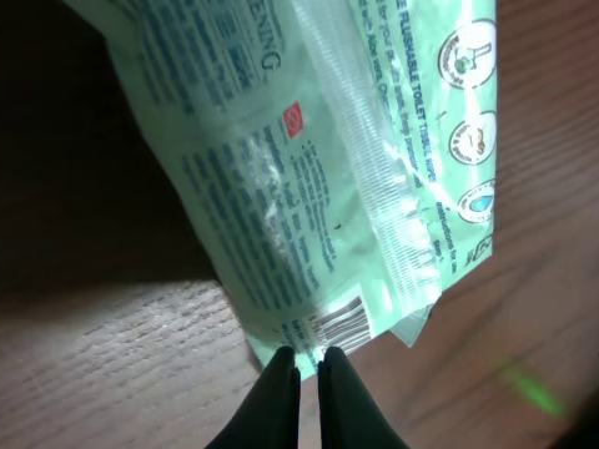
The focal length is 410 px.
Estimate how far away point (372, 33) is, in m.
0.08
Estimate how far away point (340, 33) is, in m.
0.07
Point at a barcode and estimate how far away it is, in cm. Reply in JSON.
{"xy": [342, 326], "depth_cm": 9.6}
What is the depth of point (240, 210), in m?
0.07
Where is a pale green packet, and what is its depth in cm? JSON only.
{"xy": [267, 131], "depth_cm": 7.0}
